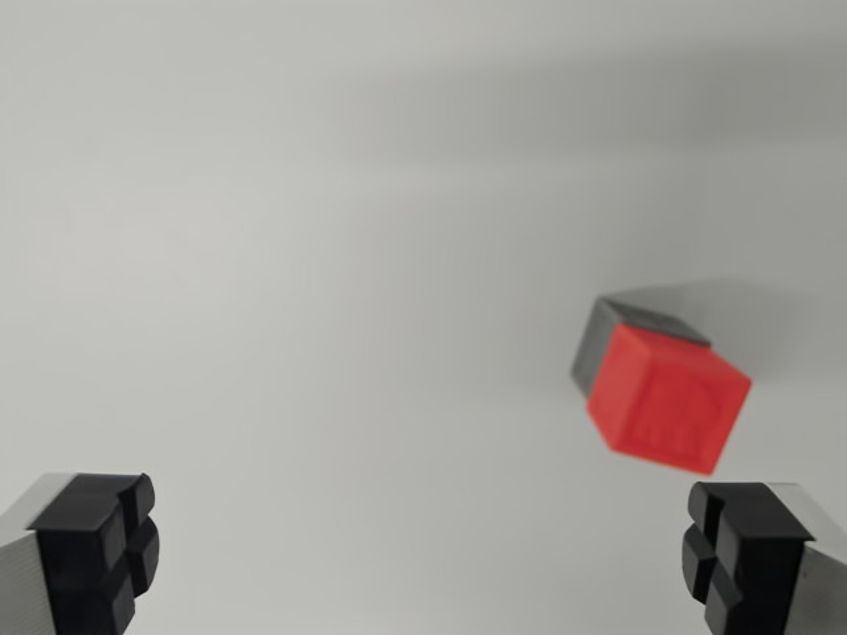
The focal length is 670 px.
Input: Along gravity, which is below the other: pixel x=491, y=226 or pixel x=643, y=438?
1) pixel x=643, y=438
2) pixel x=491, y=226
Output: 2
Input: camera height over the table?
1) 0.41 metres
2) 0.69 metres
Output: 1
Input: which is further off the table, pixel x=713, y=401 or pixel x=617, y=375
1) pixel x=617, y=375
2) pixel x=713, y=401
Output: 2
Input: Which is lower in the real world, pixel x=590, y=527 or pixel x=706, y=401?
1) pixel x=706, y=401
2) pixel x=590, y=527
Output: 2
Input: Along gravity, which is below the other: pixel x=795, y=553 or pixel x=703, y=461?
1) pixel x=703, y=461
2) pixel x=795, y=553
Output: 1
